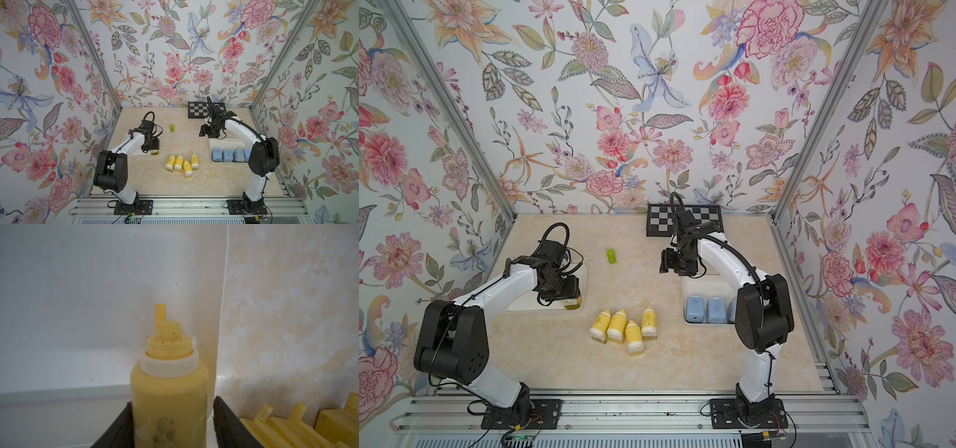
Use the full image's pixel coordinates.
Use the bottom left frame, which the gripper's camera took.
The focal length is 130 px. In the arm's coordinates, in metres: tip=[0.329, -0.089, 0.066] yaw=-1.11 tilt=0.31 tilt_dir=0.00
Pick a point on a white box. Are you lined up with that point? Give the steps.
White box: pixel (77, 282)
Spot straight below the gripper: (171, 369)
Error right in the image ≈ -0.086 m
Error up in the image ≈ 0.090 m
Image right, in the arm's axes = (cos(yaw), sin(yaw)) = (cos(-1.11), sin(-1.11)) = (0.445, -0.896)
Image up, in the arm's axes = (-sin(yaw), cos(yaw)) = (0.896, 0.445)
Move = error right × image right + error up × image up = -0.086 × (0.445, -0.896) + 0.090 × (0.896, 0.445) = (0.042, 0.117) m
Goal = tip + move = (0.329, -0.089) + (0.042, 0.117) = (0.371, 0.028) m
Length of the move = √(0.042² + 0.117²) = 0.124 m
Lined up (within 0.02 m)? 0.124 ≥ 0.02, so no
